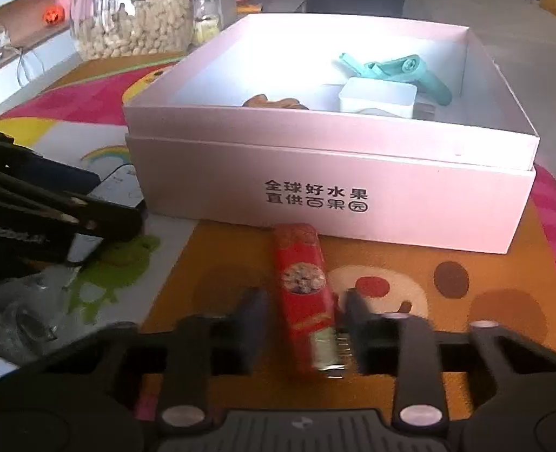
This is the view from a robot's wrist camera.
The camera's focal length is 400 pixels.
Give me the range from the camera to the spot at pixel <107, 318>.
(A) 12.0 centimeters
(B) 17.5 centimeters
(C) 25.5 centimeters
B

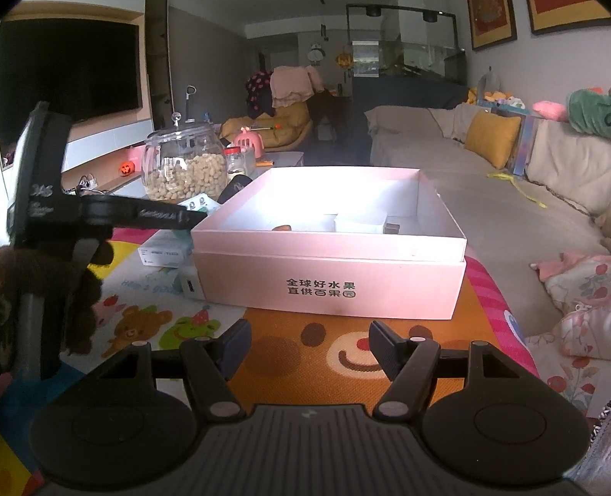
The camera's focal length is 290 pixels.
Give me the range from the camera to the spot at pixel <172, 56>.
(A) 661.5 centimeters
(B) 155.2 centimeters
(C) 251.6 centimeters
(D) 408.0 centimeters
C

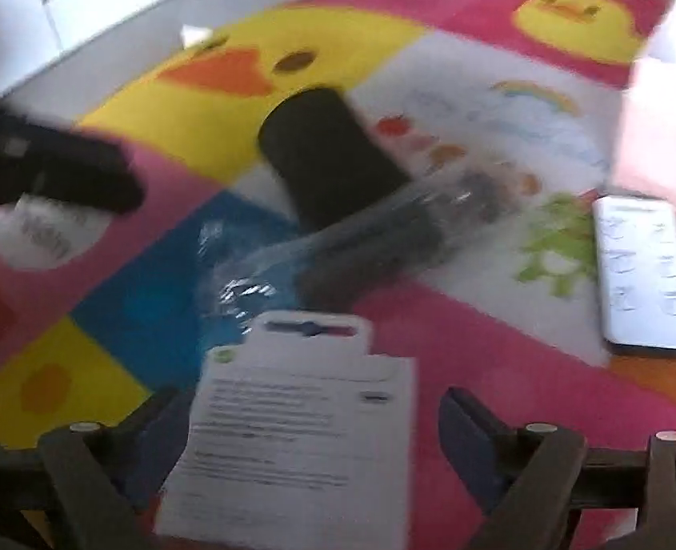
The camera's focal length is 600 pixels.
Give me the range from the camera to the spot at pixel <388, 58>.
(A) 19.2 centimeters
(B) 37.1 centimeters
B

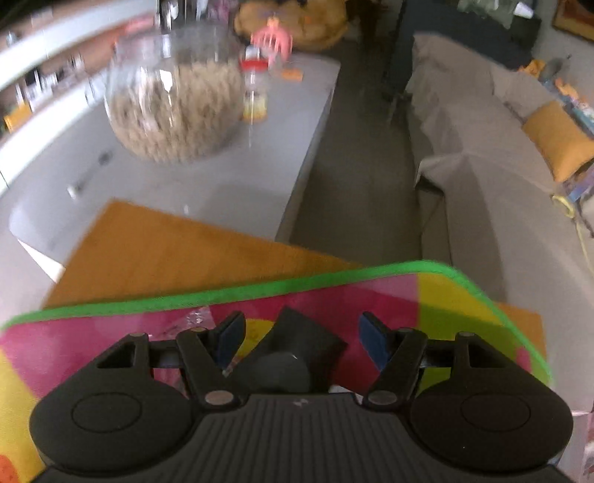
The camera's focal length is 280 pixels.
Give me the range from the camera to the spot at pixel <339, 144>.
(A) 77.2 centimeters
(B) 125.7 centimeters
B

